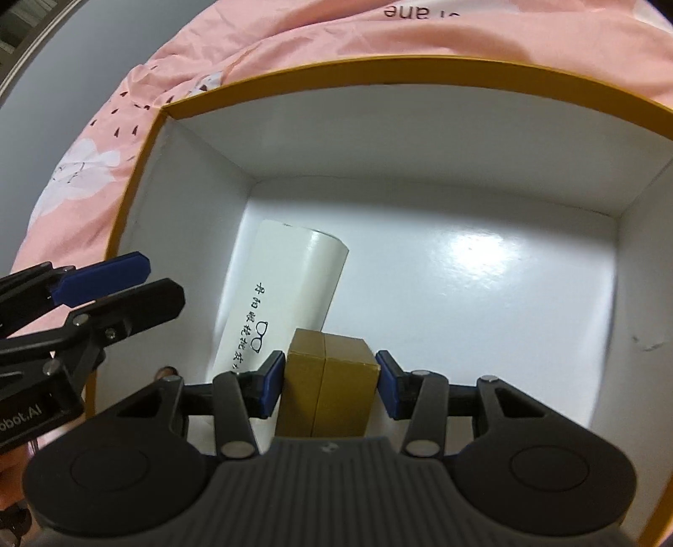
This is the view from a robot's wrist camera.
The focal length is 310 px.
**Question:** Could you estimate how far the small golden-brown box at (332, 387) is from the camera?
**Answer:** 12.4 cm

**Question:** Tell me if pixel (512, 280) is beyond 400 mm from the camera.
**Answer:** no

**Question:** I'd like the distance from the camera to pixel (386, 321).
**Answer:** 20.2 cm

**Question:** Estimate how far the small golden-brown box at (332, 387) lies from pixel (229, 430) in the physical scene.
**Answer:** 6.5 cm

